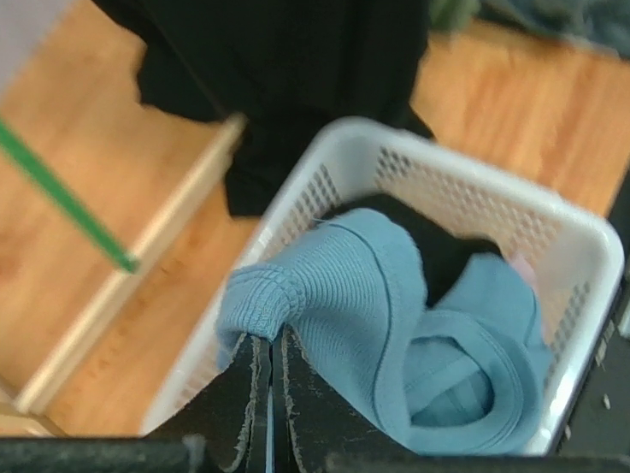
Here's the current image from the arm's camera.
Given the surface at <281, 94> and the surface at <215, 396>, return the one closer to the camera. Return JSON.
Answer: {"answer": "surface at <215, 396>"}
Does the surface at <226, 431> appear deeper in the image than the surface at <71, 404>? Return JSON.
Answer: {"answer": false}
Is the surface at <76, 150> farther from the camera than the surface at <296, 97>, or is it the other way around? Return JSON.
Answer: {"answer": "surface at <76, 150>"}
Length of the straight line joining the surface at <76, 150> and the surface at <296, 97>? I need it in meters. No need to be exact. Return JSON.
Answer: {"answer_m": 0.30}
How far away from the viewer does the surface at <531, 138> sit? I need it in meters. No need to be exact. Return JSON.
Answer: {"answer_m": 0.60}
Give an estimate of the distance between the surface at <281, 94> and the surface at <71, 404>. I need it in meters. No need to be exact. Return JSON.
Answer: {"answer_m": 0.36}
